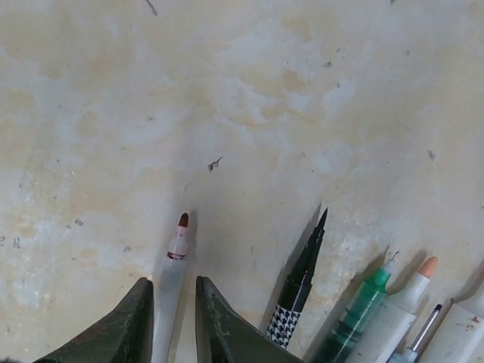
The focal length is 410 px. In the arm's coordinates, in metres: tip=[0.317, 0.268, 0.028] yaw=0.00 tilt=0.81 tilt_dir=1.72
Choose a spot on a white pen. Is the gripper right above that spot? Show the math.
White pen: pixel (170, 284)
Spot straight below the gripper: (179, 280)
Gap right in the image: about -0.004 m
Gap up in the image: about -0.002 m
Image right, in the arm's axes = (cos(yaw), sin(yaw)) = (cos(0.00), sin(0.00)) = (1.000, 0.000)
Image up, in the arm's axes = (-sin(yaw), cos(yaw)) = (0.000, 1.000)
Move = gap right * image right + gap up * image up = -0.004 * (1.000, 0.000) + (-0.002) * (0.000, 1.000) = (-0.004, -0.002) m
Goal = tip + move = (0.317, 0.268) + (-0.004, -0.002) = (0.313, 0.266) m
Length of the move = sqrt((-0.004)^2 + (-0.002)^2) = 0.004 m
Lined up (within 0.02 m)? 0.004 < 0.02, so yes
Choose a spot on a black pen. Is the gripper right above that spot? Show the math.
Black pen: pixel (295, 289)
Spot straight below the gripper: (179, 280)
Gap right in the image: about 0.043 m
Gap up in the image: about -0.001 m
Image right, in the arm's axes = (cos(yaw), sin(yaw)) = (cos(0.00), sin(0.00)) = (1.000, 0.000)
Image up, in the arm's axes = (-sin(yaw), cos(yaw)) = (0.000, 1.000)
Move = gap right * image right + gap up * image up = 0.043 * (1.000, 0.000) + (-0.001) * (0.000, 1.000) = (0.043, -0.001) m
Goal = tip + move = (0.317, 0.268) + (0.043, -0.001) = (0.360, 0.267) m
Length of the move = sqrt(0.043^2 + (-0.001)^2) = 0.043 m
Lined up (within 0.02 m)? 0.043 >= 0.02, so no
